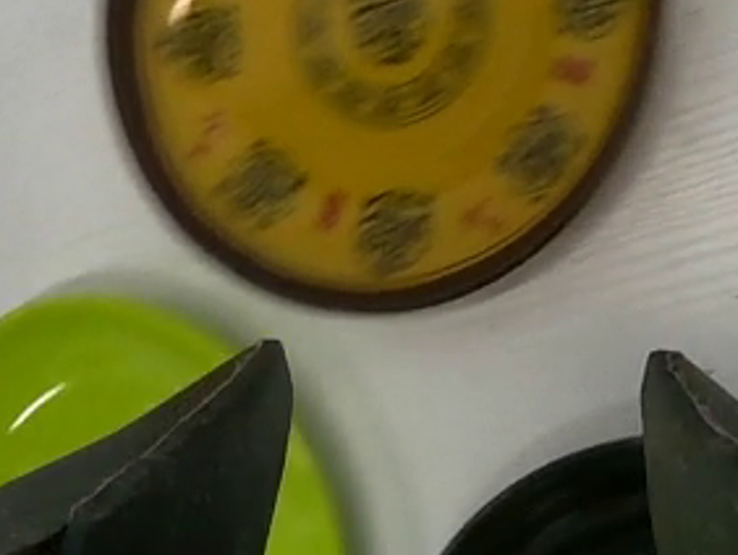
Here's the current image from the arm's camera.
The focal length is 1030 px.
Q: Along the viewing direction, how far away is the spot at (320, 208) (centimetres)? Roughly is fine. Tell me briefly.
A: 27 cm.
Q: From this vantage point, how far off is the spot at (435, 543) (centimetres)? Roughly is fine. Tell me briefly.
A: The depth is 26 cm.
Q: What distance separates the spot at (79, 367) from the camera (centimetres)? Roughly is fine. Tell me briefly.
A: Its depth is about 30 cm.
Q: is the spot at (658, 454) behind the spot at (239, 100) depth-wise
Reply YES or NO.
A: NO.
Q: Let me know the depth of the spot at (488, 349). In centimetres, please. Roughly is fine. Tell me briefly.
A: Roughly 25 cm.
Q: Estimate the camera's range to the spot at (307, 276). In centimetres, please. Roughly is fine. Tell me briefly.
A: It's about 26 cm away.
